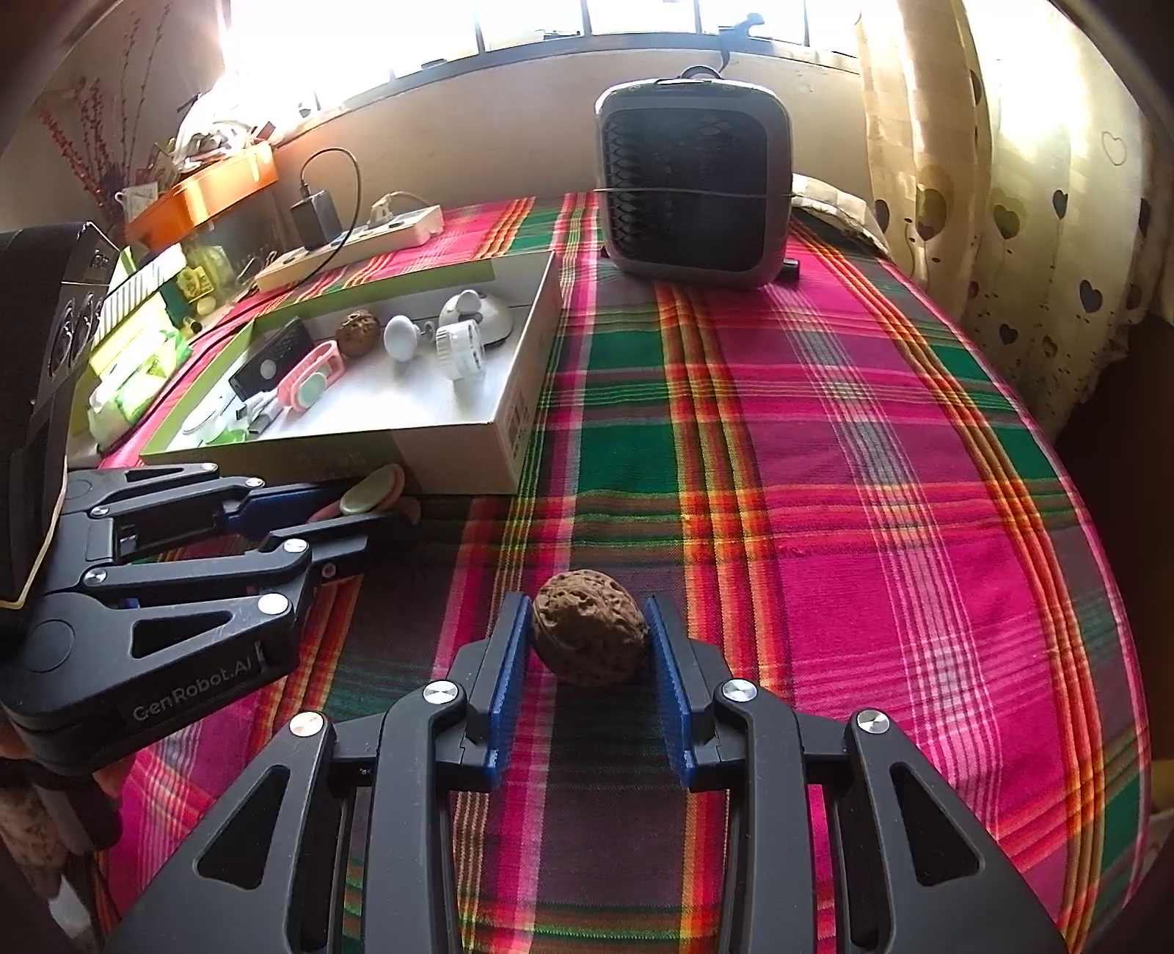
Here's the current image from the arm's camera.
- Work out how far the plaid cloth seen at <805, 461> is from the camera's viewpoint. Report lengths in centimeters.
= 15.6
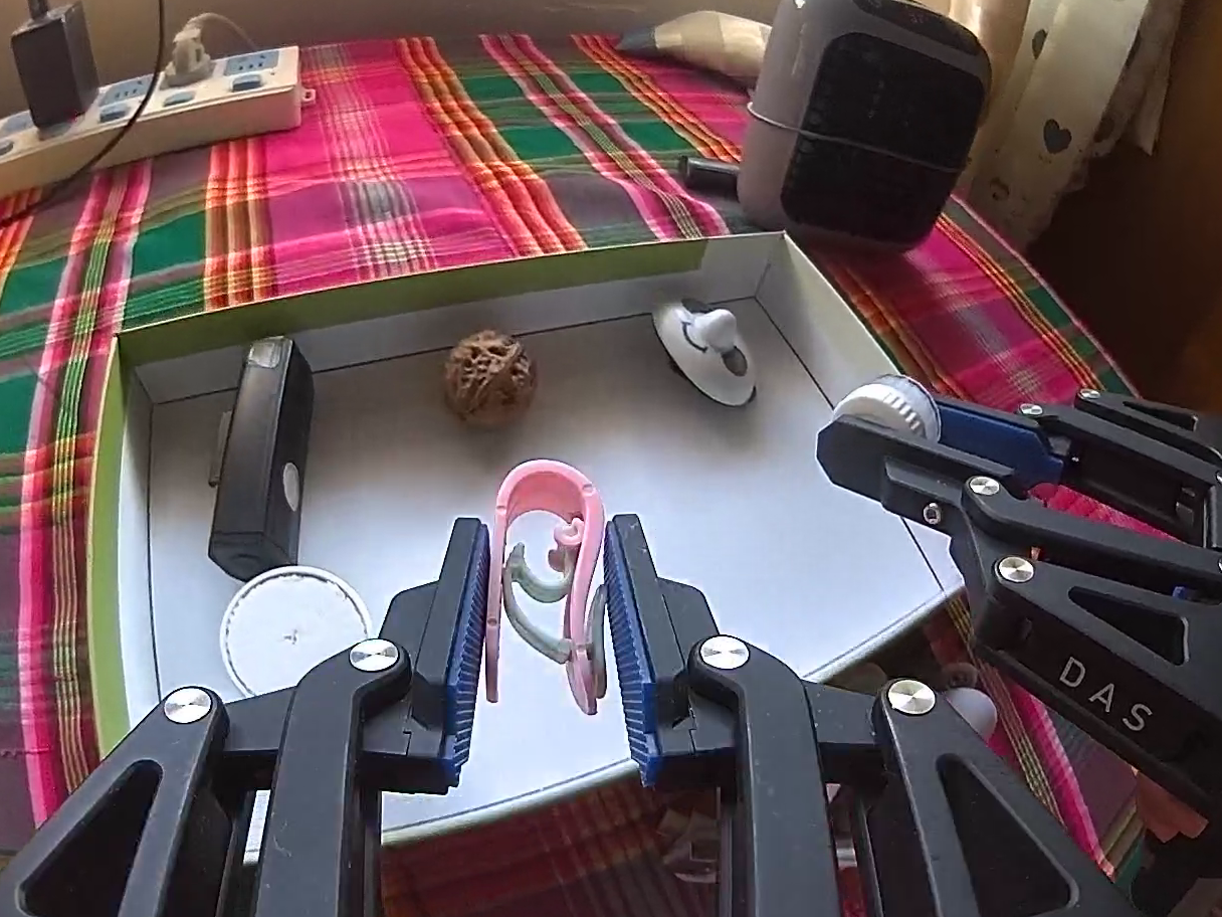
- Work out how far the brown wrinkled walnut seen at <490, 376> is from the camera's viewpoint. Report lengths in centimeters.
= 17.3
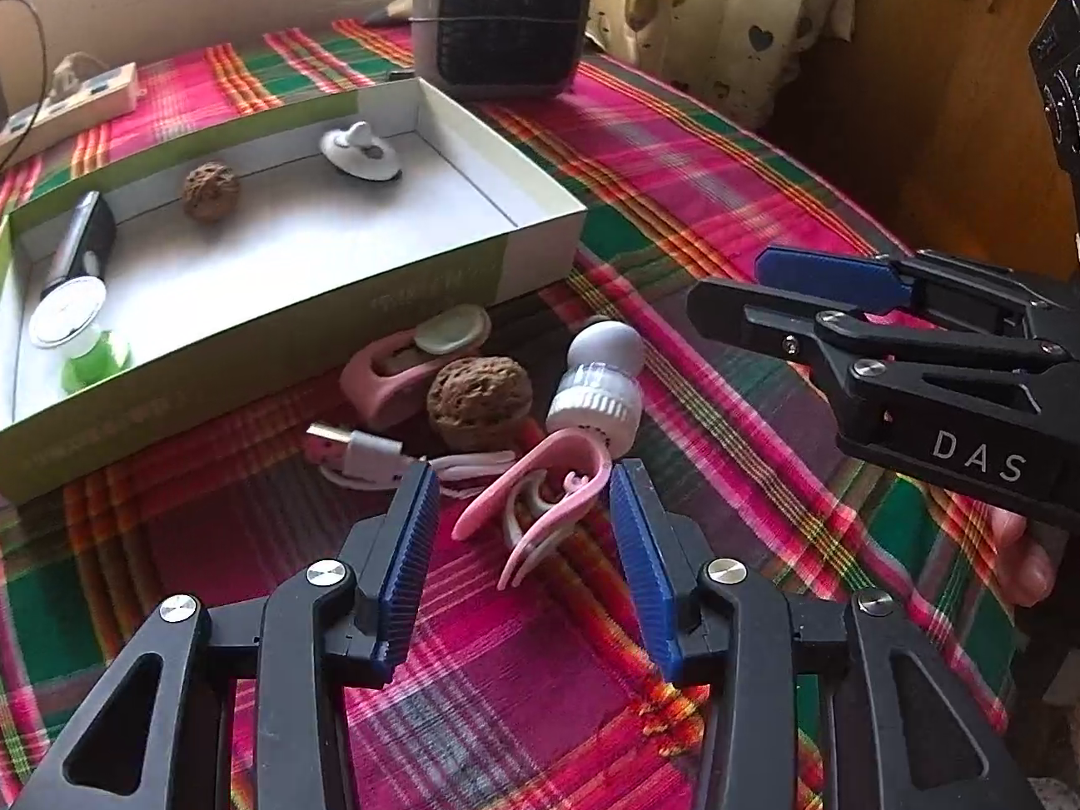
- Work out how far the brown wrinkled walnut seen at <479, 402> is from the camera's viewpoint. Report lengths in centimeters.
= 13.5
